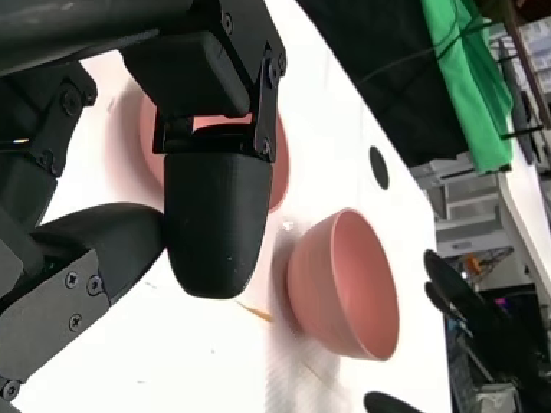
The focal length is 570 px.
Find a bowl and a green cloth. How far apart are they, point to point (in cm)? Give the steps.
Bowl: pixel (345, 256), depth ≈ 49.6 cm
Green cloth: pixel (479, 95), depth ≈ 98.2 cm
Offset across the image ≈ 40.3 cm
Depth offset = 98.2 − 49.6 = 48.6 cm
Straight-line distance = √(offset across the image² + depth offset²) = √(40.3² + 48.6²) = 63.1 cm
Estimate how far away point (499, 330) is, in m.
0.33
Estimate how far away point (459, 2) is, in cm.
100.6
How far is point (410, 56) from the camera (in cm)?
94.2
